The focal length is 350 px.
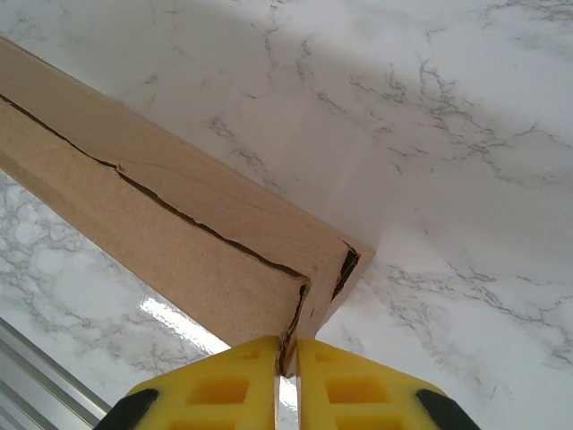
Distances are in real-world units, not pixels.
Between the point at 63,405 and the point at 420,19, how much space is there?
449 millimetres

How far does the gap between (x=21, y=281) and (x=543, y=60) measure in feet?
1.613

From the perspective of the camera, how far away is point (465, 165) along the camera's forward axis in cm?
25.9

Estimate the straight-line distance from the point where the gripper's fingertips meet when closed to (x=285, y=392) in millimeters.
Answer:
201

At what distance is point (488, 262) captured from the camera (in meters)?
0.247

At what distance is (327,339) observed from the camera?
0.874 feet

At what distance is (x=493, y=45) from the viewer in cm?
26.6

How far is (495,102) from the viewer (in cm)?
26.0

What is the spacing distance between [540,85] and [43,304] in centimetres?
46.0

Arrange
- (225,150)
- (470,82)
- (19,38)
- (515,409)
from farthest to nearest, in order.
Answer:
(19,38), (225,150), (470,82), (515,409)

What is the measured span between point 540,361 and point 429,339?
0.228ft

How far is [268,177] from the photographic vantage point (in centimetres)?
29.6

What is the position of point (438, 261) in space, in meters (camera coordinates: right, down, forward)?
(0.110, 0.031, 0.255)

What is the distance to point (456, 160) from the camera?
261mm

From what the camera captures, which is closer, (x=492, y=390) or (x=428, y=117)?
(x=492, y=390)

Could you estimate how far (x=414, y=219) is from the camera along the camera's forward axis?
10.36 inches

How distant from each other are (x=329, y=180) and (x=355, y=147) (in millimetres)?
34

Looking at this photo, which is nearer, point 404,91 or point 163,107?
point 404,91

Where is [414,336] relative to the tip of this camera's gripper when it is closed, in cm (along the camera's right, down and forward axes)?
(9.1, 4.9, 15.9)

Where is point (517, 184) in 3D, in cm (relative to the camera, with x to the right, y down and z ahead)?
(16.5, -2.4, 24.9)

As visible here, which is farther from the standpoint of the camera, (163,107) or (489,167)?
(163,107)

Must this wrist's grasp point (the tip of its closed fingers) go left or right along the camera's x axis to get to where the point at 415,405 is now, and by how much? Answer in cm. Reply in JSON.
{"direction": "right", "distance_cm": 2.1}

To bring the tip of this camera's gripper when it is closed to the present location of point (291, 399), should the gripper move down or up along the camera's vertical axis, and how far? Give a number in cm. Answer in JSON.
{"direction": "down", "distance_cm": 10.3}

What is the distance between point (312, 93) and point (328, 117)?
0.087ft

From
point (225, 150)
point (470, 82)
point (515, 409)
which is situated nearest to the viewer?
point (515, 409)

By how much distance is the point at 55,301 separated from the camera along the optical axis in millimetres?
330

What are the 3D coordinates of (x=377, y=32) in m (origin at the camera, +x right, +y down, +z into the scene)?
(0.076, -0.154, 0.290)
